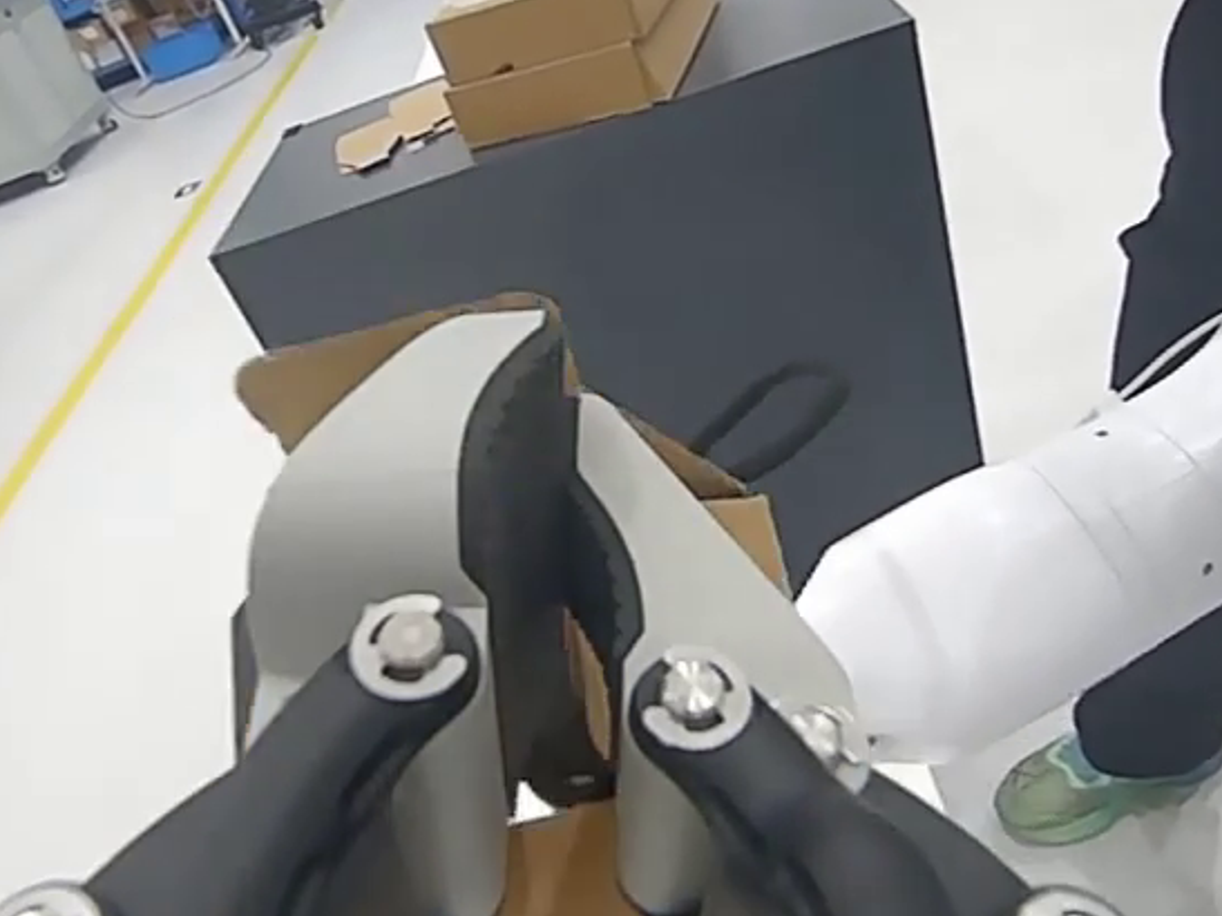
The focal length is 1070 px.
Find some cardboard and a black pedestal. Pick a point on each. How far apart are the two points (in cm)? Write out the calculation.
Cardboard: pixel (617, 79), depth: about 99.2 cm
Black pedestal: pixel (747, 226), depth: about 105.6 cm
Difference across the image: about 18.2 cm
Depth difference = 105.6 - 99.2 = 6.4 cm
Straight-line distance = sqrt(difference across the image^2 + depth difference^2) = sqrt(18.2^2 + 6.4^2) = 19.3 cm
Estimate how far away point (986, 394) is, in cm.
187.7
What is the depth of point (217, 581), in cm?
217.2
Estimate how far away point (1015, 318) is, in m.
2.014
